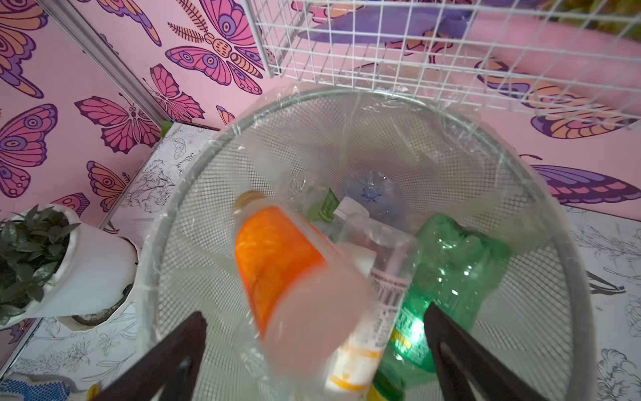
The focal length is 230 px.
Say whether the arm needs to shift left or right to align with the green bottle. Format: JSON
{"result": "right"}
Would the green bottle remain out ahead of the end effector after it moves 5 inches forward? Format: JSON
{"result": false}
